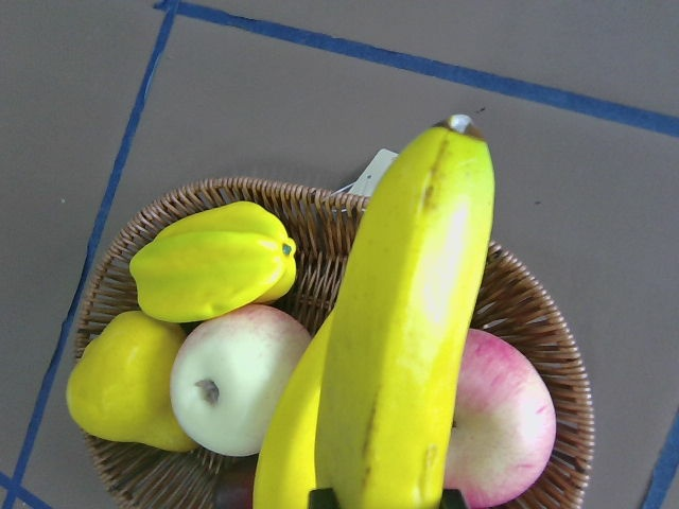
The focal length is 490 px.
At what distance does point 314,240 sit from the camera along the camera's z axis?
304mm

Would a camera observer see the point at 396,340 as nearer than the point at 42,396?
Yes

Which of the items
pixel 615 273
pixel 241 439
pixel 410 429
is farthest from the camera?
pixel 615 273

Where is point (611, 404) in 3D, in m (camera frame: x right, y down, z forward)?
(0.148, 0.083, 0.268)

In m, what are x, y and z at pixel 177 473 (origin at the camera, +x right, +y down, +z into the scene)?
(-0.106, 0.144, 0.319)

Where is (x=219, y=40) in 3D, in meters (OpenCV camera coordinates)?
(-0.088, -0.153, 0.353)

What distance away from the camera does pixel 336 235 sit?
11.63 inches

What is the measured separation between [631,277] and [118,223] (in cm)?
34.7

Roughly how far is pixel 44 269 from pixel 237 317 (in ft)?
0.738

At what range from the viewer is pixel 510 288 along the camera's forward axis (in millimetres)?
252

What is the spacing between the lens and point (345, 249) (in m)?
0.302

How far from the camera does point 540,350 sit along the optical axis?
0.252 m

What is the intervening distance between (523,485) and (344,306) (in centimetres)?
14.3

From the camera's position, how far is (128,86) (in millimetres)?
376

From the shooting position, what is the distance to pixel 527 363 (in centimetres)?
22.8

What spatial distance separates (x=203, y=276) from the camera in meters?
0.268

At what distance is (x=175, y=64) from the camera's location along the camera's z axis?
0.364 metres

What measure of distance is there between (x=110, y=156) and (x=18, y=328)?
0.162m

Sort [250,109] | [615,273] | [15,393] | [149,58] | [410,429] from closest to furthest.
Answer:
[410,429], [615,273], [250,109], [149,58], [15,393]

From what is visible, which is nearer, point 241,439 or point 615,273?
point 241,439

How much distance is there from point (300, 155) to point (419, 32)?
10.8 centimetres

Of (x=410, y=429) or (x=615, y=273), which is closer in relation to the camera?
(x=410, y=429)

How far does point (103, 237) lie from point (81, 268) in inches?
1.27
